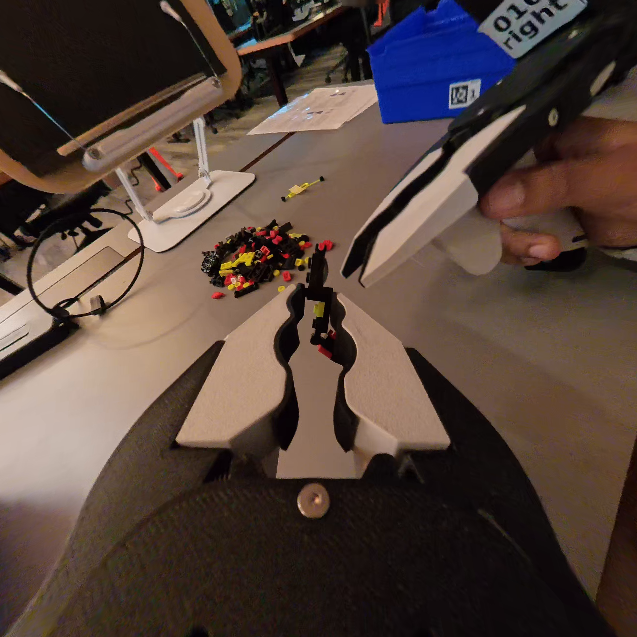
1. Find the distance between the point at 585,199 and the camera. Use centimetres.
About 13.4 cm.
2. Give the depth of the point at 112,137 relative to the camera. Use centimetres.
About 30.9 cm.
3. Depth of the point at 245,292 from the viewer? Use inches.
About 11.8 in.
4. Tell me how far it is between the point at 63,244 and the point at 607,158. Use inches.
About 145.1 in.
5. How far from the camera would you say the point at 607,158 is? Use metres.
About 0.129 m.
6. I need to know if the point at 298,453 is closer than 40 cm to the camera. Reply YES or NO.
YES.
